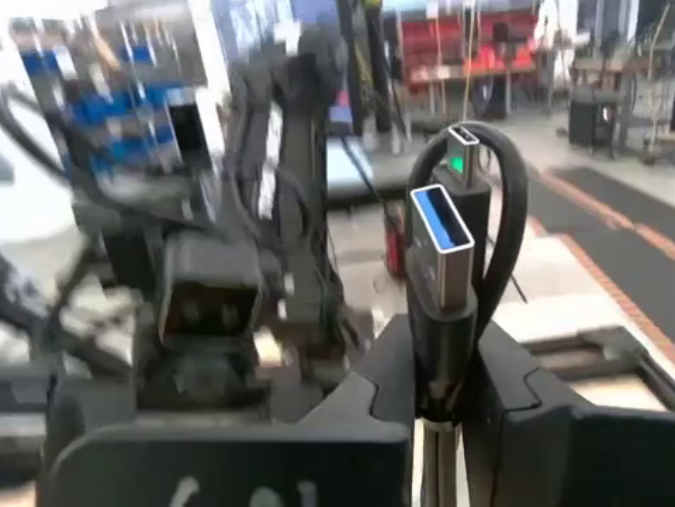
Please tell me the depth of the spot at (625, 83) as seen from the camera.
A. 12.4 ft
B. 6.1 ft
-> A. 12.4 ft
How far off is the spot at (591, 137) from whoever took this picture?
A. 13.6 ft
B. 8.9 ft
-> A. 13.6 ft
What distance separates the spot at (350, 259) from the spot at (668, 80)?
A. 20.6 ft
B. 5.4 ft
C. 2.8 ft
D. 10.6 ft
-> D. 10.6 ft
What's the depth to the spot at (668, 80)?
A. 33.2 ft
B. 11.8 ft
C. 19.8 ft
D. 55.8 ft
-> B. 11.8 ft
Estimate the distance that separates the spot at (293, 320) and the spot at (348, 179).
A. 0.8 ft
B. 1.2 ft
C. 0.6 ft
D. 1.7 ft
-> D. 1.7 ft
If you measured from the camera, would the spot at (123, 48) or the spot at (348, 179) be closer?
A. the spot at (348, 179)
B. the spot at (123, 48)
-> A. the spot at (348, 179)
